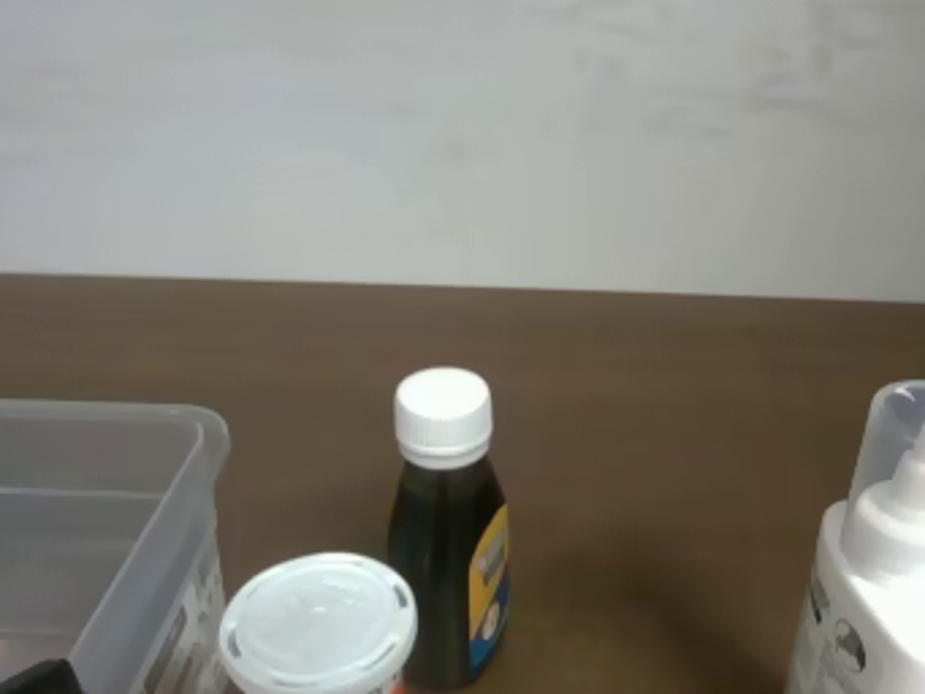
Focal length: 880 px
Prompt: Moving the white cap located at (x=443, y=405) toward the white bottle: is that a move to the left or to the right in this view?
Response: Right

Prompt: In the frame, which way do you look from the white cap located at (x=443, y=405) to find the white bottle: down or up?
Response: Down

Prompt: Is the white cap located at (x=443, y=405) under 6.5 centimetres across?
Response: Yes

